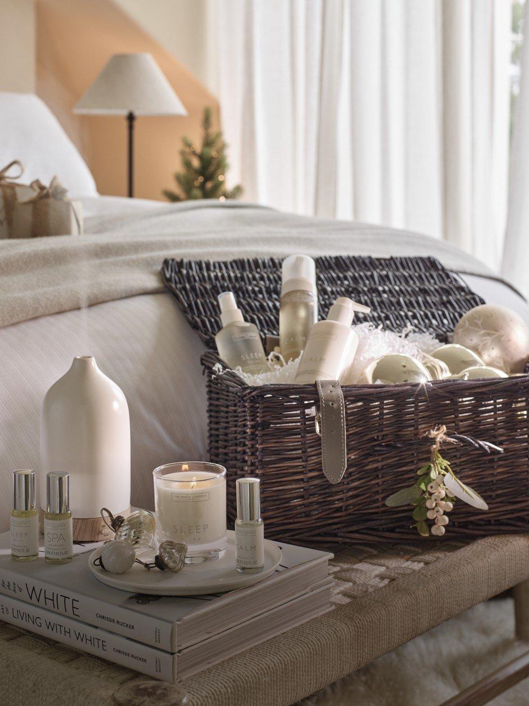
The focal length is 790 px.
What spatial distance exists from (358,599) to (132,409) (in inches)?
16.3

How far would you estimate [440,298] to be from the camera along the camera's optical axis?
1414mm

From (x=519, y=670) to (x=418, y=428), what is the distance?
33cm

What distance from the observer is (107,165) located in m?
4.25

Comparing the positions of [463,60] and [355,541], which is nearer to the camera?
[355,541]

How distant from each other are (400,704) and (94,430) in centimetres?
59

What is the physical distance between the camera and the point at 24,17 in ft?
11.6

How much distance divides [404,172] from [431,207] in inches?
8.1

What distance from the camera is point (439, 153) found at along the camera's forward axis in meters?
3.10

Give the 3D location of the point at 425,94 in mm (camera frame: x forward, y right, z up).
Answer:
(3129, 632, 1017)

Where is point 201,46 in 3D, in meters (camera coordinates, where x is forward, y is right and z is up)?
(4.16, -0.33, 1.61)

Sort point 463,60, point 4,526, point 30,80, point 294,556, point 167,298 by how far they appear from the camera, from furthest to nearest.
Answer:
point 30,80 > point 463,60 > point 167,298 > point 4,526 > point 294,556

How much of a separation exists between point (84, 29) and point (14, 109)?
1.36 m

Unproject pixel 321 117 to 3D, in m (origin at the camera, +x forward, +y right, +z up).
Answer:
(3.55, 0.26, 1.06)

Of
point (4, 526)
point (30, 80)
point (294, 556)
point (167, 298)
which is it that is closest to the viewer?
point (294, 556)

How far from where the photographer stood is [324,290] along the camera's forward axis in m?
1.33

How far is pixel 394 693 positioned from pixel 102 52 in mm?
3607

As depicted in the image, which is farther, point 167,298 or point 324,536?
point 167,298

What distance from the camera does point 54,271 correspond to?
3.92 ft

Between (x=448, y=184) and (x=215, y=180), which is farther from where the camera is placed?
(x=215, y=180)

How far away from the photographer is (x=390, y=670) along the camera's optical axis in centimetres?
112

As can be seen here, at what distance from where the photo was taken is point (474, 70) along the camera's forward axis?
297 centimetres

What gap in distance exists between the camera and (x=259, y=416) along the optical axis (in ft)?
2.90
